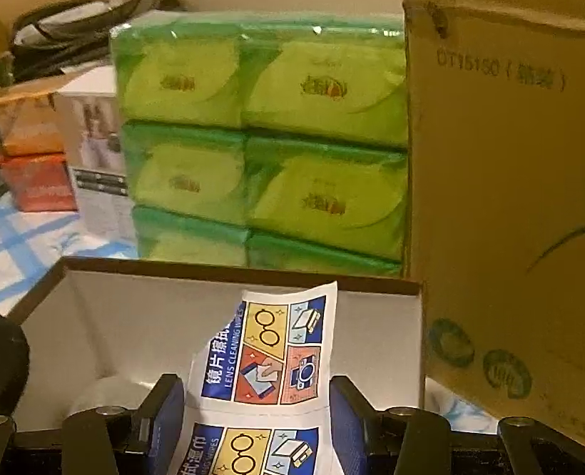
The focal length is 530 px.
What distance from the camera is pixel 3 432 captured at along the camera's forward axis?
0.08 m

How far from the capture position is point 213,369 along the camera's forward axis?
0.504 feet

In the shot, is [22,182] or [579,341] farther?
[22,182]

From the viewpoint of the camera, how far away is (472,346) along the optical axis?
1.136 ft

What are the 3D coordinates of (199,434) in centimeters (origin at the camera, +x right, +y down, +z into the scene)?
(-2.5, 5.3, 13.6)

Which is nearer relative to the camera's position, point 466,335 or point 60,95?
point 466,335

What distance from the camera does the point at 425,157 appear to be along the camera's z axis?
0.32 metres

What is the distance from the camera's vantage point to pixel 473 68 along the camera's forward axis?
0.26 metres

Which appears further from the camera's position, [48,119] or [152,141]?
[48,119]

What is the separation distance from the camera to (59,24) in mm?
1215

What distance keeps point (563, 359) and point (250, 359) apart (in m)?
0.22

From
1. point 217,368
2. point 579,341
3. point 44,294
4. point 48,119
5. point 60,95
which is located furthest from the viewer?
point 48,119

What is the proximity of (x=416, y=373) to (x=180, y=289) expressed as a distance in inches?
6.41

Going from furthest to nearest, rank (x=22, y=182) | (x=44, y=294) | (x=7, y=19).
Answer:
(x=7, y=19)
(x=22, y=182)
(x=44, y=294)

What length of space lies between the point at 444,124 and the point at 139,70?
26.4 cm

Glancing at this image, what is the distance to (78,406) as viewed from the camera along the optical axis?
35.4cm

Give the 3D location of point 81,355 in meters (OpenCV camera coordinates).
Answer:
(-0.155, 0.087, 0.366)

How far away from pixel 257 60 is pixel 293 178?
0.09m

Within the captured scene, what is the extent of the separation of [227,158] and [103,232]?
0.810 feet

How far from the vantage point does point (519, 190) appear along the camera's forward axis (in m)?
0.27

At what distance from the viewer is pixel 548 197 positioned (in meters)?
0.26

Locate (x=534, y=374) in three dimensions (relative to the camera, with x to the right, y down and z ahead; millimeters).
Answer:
(155, 85, 307)

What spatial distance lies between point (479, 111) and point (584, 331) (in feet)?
0.44
